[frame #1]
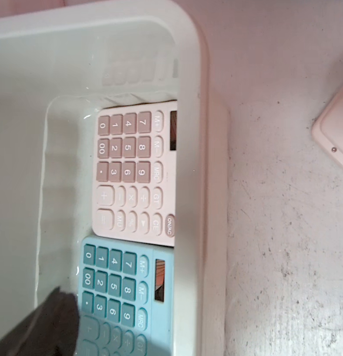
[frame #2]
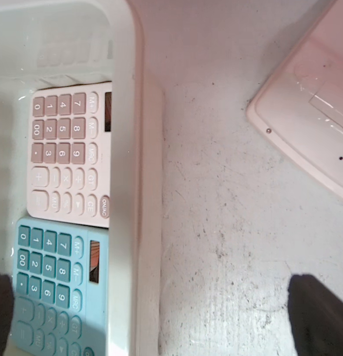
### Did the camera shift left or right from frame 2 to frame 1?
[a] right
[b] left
[b] left

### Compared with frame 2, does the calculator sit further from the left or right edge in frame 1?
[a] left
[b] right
[a] left

